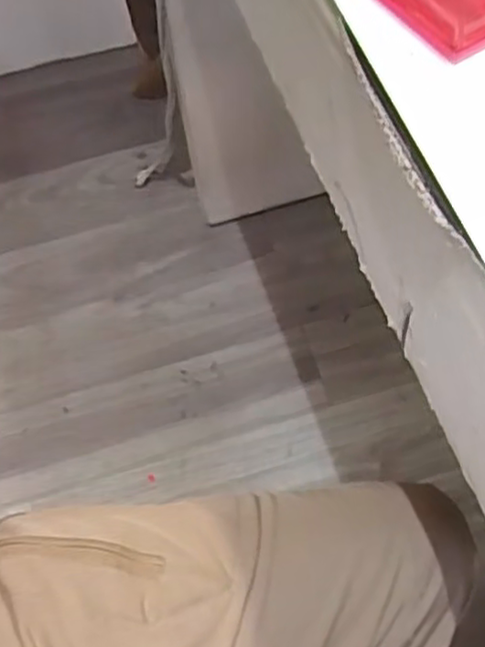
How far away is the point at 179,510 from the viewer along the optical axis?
1.439 ft

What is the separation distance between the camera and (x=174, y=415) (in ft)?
3.553

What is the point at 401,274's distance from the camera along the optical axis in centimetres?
32.3

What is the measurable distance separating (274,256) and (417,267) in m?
0.938

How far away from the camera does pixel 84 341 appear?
3.790 ft

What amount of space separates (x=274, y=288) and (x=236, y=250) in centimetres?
10.0

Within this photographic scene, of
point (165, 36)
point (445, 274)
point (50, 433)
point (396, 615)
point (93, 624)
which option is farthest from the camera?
point (50, 433)

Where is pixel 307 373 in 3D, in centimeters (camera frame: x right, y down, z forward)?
(10.4, 8.2, 110.6)

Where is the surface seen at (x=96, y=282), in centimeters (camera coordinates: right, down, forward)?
(-24.4, -6.7, 120.1)

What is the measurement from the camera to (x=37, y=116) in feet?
4.650

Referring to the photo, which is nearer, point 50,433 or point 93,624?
point 93,624

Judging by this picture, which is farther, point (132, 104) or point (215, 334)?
point (132, 104)

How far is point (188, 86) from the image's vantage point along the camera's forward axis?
1055 mm

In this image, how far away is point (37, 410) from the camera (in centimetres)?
109.8

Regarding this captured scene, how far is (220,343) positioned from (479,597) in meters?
0.550

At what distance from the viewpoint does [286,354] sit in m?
1.116

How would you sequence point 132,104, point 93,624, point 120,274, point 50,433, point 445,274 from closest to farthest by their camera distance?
1. point 445,274
2. point 93,624
3. point 50,433
4. point 120,274
5. point 132,104

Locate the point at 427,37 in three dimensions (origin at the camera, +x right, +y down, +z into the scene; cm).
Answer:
(7.7, -11.7, 29.0)

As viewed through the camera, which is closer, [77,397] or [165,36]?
[165,36]

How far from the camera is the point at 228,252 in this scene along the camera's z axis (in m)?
1.214

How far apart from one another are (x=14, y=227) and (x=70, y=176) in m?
0.138

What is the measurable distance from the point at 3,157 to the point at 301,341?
0.664 m

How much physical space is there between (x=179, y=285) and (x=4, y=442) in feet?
1.231
